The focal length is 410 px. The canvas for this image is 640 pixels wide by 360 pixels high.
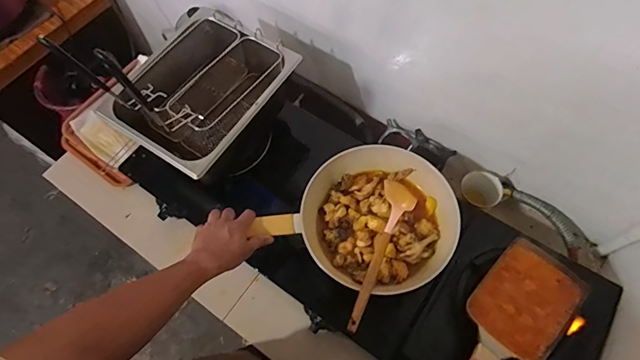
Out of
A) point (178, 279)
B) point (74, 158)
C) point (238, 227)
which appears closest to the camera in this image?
point (178, 279)

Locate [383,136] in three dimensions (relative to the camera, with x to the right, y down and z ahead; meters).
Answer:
(0.157, -0.106, 1.020)

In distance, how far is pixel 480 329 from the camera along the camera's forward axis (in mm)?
693

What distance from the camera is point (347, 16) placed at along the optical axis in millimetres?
859

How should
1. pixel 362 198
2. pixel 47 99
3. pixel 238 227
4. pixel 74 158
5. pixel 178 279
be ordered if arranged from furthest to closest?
pixel 47 99, pixel 74 158, pixel 362 198, pixel 238 227, pixel 178 279

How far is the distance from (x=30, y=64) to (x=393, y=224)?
4.163 feet

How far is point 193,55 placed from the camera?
2.886ft

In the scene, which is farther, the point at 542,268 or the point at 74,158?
the point at 74,158

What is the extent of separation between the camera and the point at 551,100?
0.73 meters

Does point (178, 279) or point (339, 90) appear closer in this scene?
point (178, 279)

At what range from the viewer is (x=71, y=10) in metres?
1.32

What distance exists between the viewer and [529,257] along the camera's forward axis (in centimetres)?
74.8

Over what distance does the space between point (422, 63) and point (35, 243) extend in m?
1.64

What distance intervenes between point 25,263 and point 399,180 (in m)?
1.55

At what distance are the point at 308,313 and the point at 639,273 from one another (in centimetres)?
62.0

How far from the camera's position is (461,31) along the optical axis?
0.73 meters

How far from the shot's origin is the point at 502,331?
0.71 metres

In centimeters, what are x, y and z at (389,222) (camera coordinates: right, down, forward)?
(12.7, 7.8, 75.6)

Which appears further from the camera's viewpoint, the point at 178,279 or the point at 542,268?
the point at 542,268

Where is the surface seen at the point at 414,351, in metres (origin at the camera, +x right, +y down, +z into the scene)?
(0.181, 0.328, 0.790)

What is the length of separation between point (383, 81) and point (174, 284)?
627mm

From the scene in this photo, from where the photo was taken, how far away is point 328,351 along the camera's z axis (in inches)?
33.66

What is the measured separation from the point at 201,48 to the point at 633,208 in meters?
0.90
